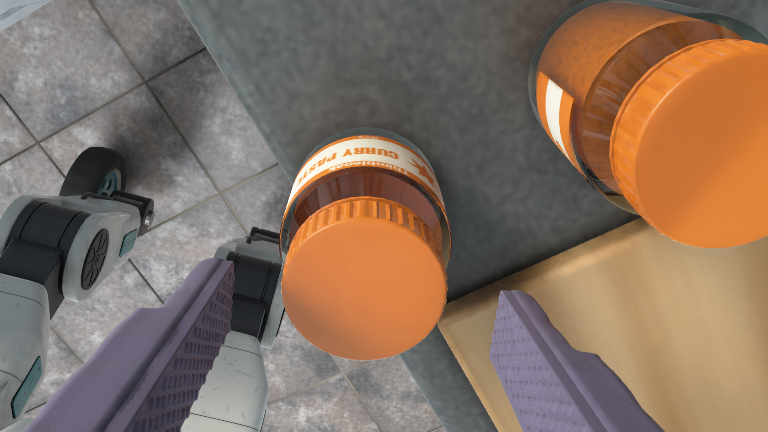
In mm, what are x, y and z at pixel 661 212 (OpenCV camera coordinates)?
(79, -1, 181)

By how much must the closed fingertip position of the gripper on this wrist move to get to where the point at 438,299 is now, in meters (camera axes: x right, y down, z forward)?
(0.025, -0.002, 0.009)

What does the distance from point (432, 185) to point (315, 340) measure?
0.247ft

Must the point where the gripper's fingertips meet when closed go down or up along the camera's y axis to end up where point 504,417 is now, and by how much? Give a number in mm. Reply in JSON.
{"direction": "down", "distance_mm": 74}

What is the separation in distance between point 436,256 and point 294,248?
4.7 centimetres

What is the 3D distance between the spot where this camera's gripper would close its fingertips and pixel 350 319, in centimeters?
1.3

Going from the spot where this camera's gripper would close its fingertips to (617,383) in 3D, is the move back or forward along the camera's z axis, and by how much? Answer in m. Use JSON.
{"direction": "back", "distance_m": 0.059}

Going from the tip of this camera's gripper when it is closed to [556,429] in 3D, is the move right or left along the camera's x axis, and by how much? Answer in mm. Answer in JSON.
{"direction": "right", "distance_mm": 45}

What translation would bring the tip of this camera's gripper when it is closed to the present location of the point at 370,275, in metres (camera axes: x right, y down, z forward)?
(0.002, -0.011, 0.004)

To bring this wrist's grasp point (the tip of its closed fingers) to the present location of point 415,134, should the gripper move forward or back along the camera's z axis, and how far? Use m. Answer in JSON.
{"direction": "forward", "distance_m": 0.078}

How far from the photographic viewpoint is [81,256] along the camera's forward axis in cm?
79.2

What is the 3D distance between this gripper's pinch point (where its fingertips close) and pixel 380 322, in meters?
0.014

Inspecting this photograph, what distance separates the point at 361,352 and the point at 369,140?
0.087 m

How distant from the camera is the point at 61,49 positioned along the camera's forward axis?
3.789 ft

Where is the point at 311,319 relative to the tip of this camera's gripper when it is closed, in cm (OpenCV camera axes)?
(-1.9, 0.5, 1.1)

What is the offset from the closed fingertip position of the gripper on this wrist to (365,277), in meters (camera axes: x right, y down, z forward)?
(0.000, -0.010, 0.005)

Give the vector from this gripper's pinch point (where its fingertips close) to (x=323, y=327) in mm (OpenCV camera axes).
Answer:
(-15, 8, 12)

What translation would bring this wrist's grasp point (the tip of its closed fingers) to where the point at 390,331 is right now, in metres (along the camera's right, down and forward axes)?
(0.008, 0.010, 0.014)

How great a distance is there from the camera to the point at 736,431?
1.104 ft

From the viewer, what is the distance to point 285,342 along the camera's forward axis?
1.426 m
